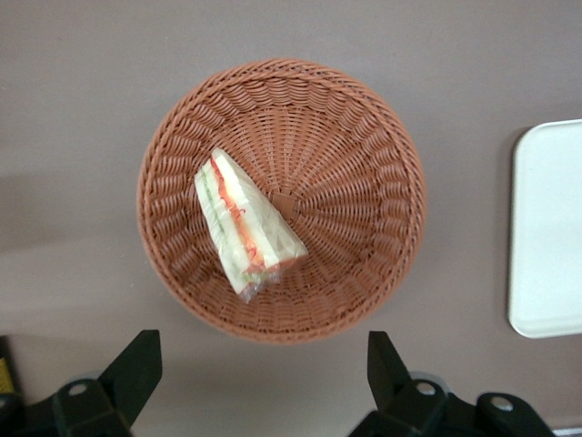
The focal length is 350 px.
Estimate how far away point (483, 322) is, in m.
0.450
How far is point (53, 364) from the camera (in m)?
0.451
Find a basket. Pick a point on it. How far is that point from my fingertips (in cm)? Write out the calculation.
Where the fingertips would meet: pixel (267, 336), depth ≈ 16.3 cm
Basket: pixel (320, 143), depth ≈ 37.9 cm
Ahead = object depth - fingertip depth = 37.9 - 16.3 = 21.6 cm
Right of the fingertips ≈ 4.1 cm
Down from the fingertips ≈ -13.8 cm
Distance = √(ahead² + right² + down²) = √(21.6² + 4.1² + (-13.8)²) = 26.0 cm
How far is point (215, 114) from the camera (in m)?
0.358
